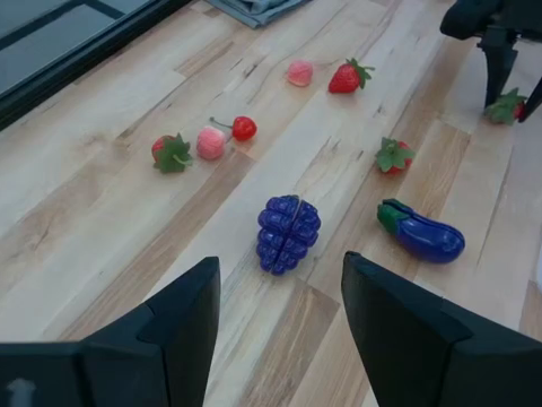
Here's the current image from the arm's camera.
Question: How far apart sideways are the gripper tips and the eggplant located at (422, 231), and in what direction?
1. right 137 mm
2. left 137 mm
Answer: 1

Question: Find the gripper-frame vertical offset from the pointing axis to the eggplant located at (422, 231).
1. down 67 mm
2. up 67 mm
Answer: 1

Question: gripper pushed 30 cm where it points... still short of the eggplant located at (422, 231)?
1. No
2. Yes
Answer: 1

